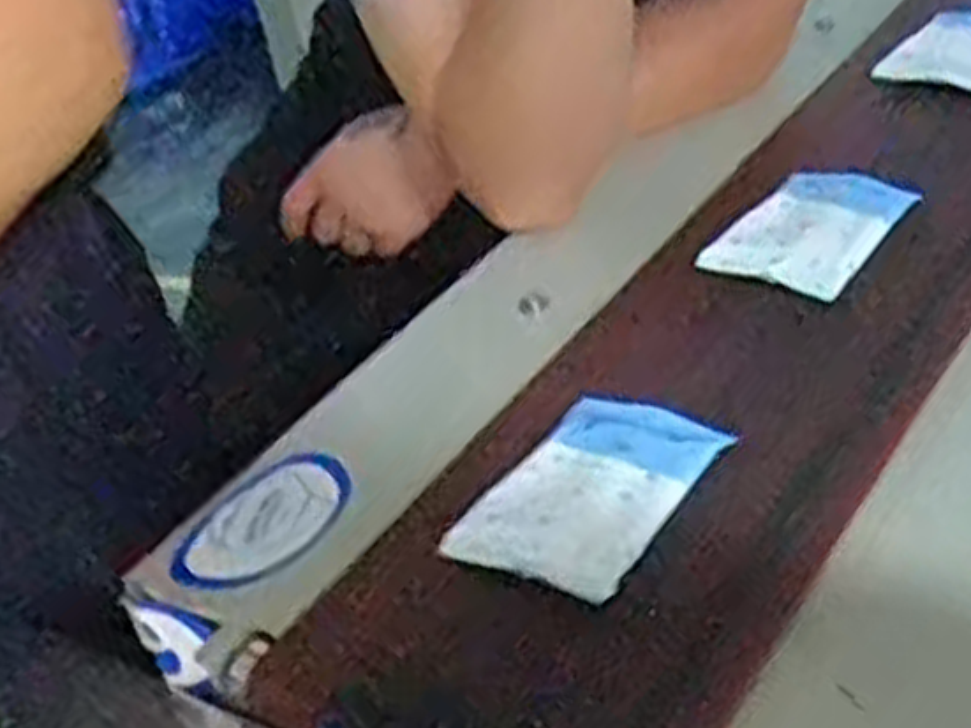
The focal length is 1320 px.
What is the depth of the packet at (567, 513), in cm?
62.3
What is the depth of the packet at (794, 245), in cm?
78.0
